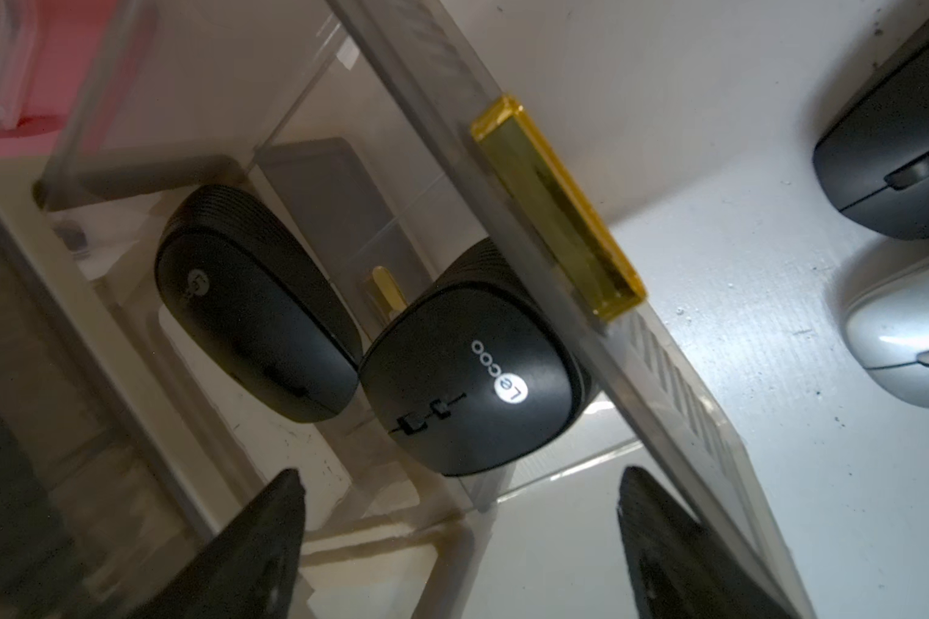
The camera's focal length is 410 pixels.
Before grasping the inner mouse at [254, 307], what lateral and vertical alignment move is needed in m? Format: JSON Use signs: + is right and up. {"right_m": -0.072, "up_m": 0.009}
